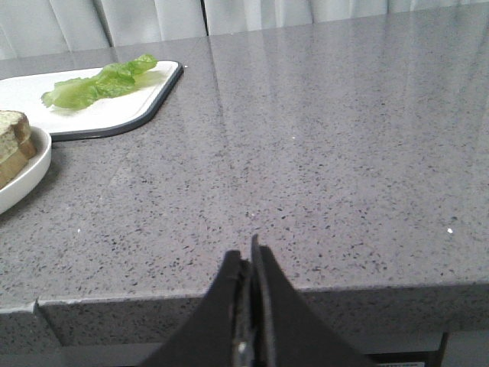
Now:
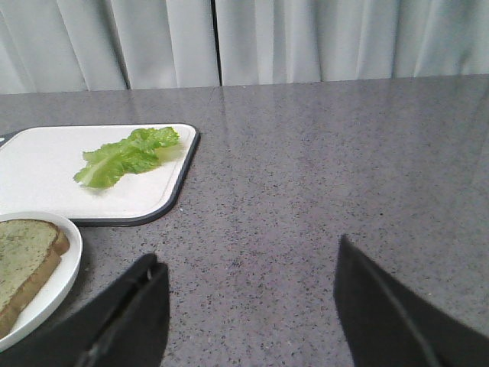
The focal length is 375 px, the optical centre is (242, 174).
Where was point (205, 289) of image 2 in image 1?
[182, 176]
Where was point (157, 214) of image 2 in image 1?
[132, 123]
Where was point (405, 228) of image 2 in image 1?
[410, 112]
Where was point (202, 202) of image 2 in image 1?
[183, 114]
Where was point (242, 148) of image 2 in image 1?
[228, 74]
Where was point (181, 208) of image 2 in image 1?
[159, 120]
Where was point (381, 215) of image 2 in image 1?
[383, 104]
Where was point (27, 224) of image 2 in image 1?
out of view
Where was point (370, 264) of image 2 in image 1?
on the gripper
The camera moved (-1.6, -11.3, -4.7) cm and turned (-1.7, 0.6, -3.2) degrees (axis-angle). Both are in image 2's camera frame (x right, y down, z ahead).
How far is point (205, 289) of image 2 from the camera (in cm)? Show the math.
In image 1: (182, 176)
Lens distortion: small
Corrected for the turn = (182, 176) rotated by (1.7, -0.6, 3.2) degrees = (178, 161)
Shift in y = 161 - 289 = -128 px
Pixels from centre = 161 - 174 = -13 px
Depth = (focal length × move down - pixels from centre × move ahead) / shift = (375 × (-11.3) - (-13) × (-4.7)) / (-128) = (-4237.5 - 61.1) / (-128) = -4298.6 / (-128) = 33.6 cm
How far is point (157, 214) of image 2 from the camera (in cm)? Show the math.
In image 1: (132, 123)
Lens distortion: small
Corrected for the turn = (132, 123) rotated by (1.7, -0.6, 3.2) degrees = (131, 105)
Shift in y = 105 - 214 = -109 px
Pixels from centre = 105 - 174 = -69 px
Depth = (focal length × move down - pixels from centre × move ahead) / shift = (375 × (-11.3) - (-69) × (-4.7)) / (-109) = (-4237.5 - 324.3) / (-109) = -4561.8 / (-109) = 41.9 cm
